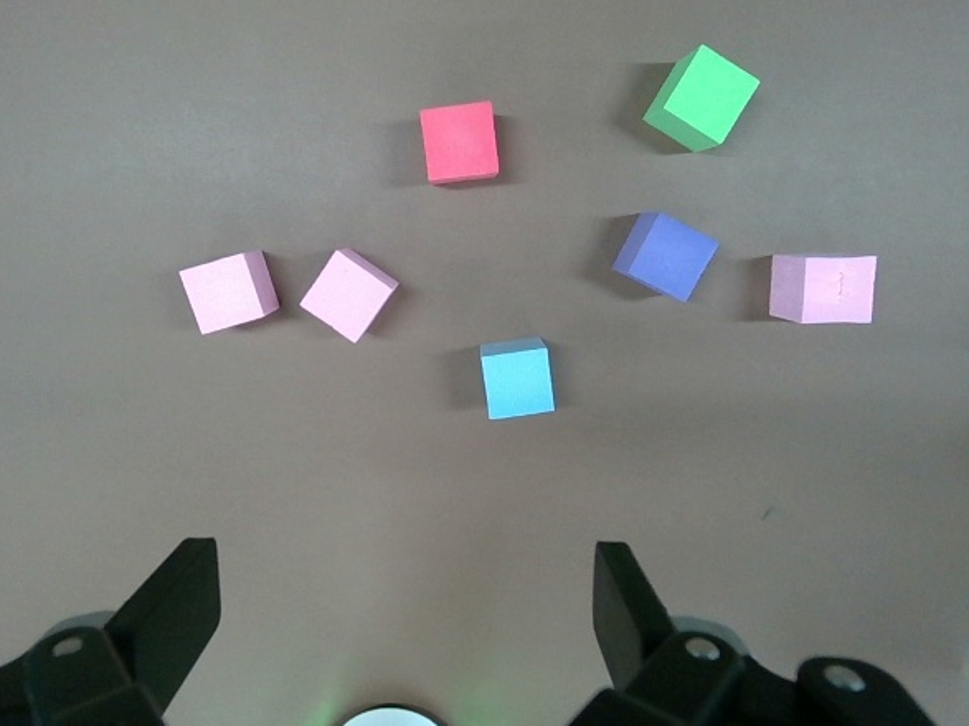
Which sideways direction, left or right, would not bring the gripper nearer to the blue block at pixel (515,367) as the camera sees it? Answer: left
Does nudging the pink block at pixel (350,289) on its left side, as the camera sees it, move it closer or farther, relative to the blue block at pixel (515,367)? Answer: closer
